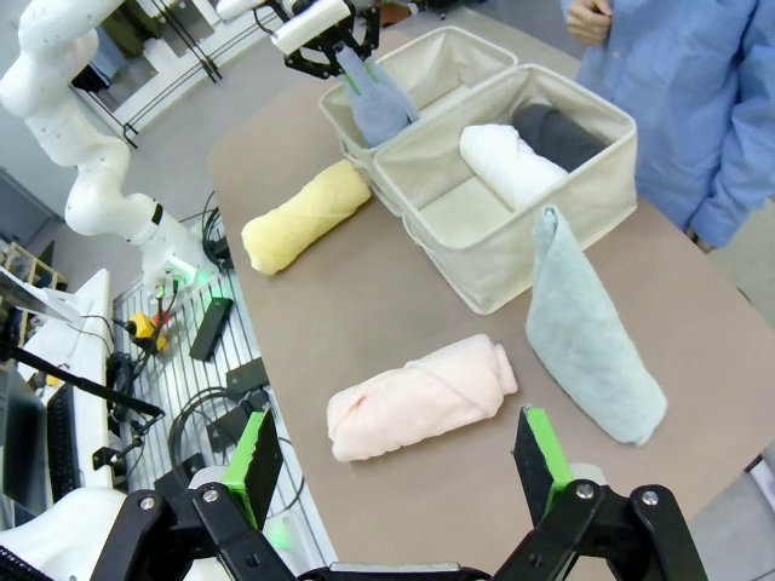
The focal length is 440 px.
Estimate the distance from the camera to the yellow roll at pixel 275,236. 672 millimetres
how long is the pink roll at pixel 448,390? 211 millimetres
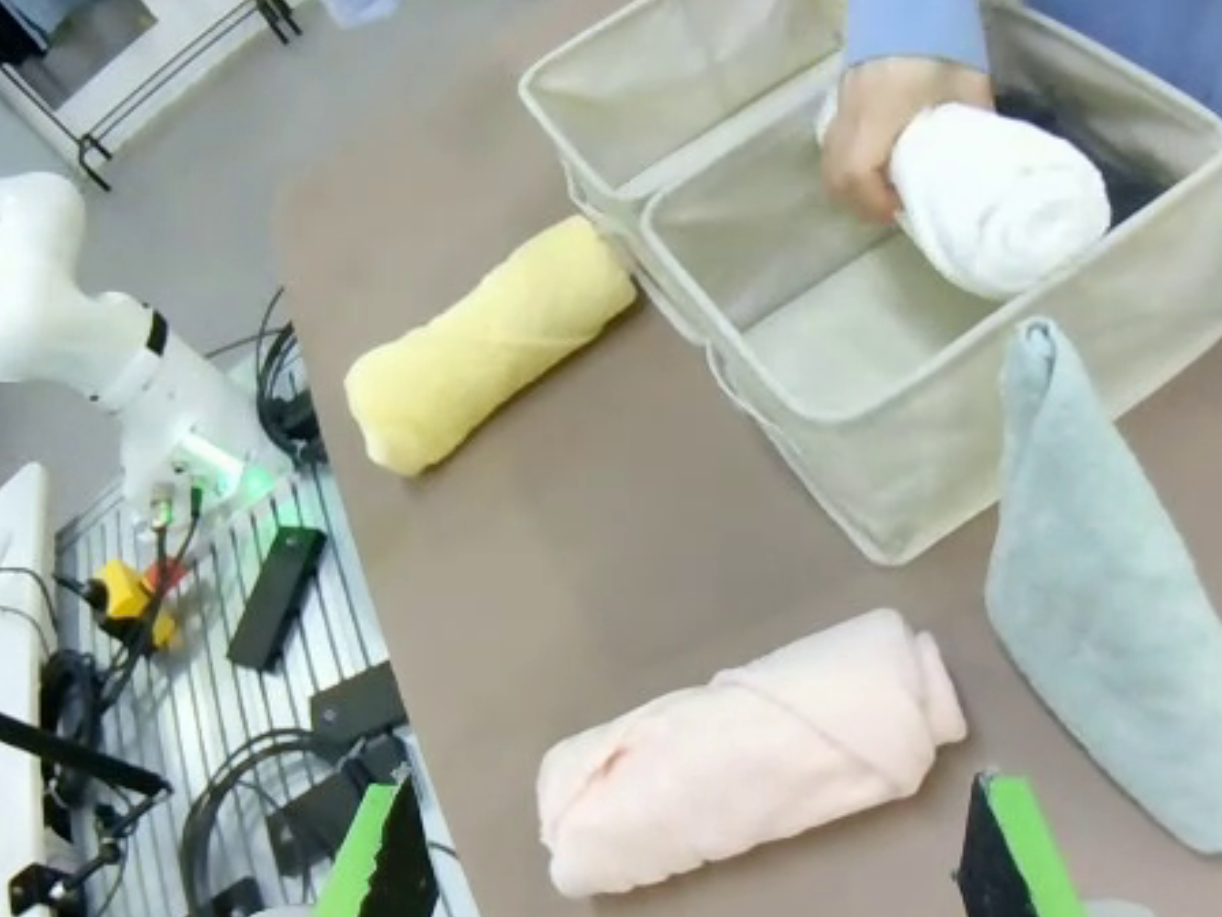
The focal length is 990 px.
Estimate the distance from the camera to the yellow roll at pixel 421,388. 672 millimetres
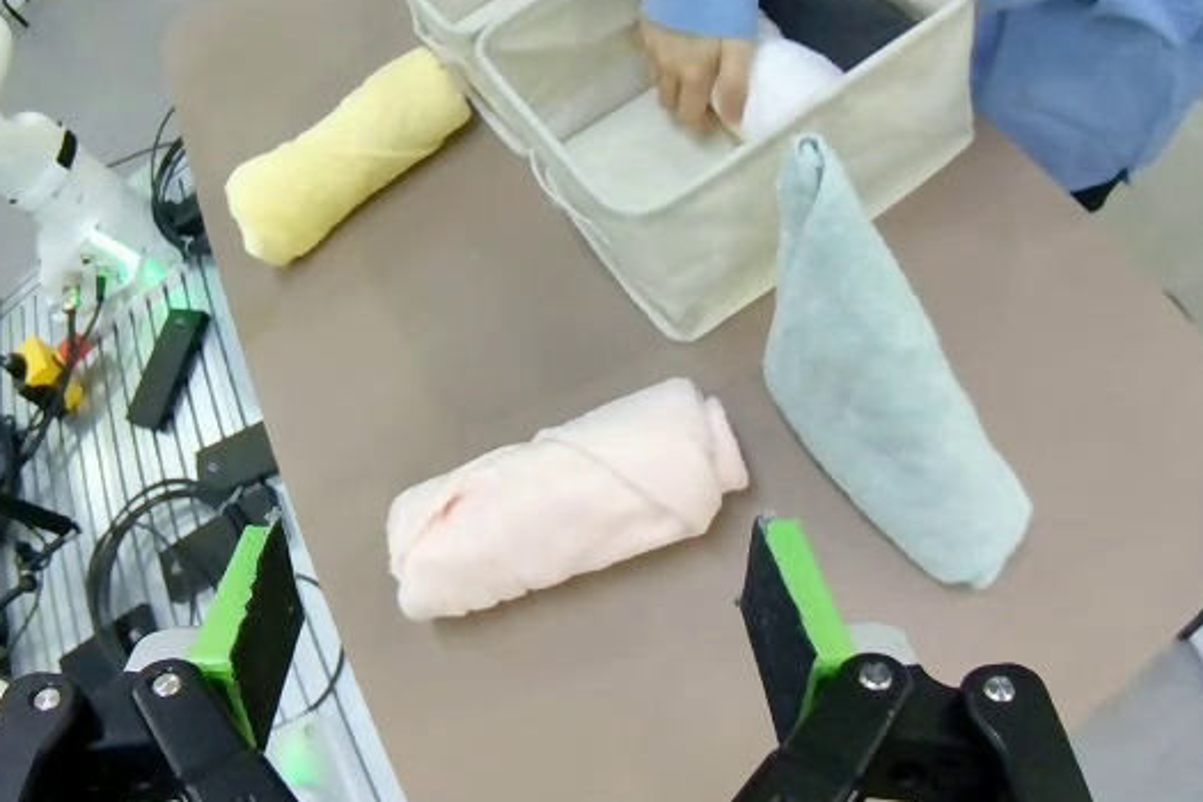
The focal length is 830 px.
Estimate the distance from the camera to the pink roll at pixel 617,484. 444 millimetres
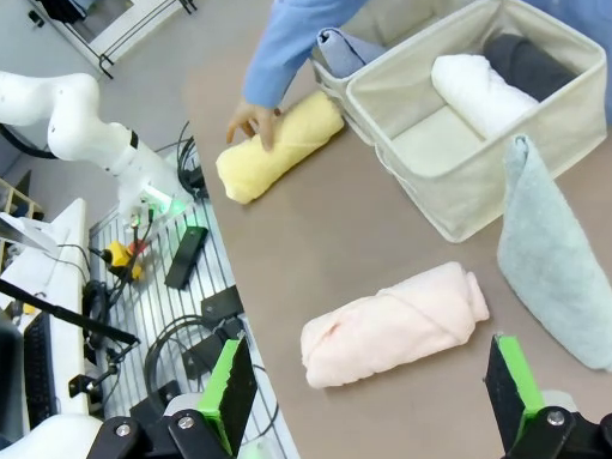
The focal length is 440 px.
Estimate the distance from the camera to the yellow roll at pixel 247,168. 672 millimetres
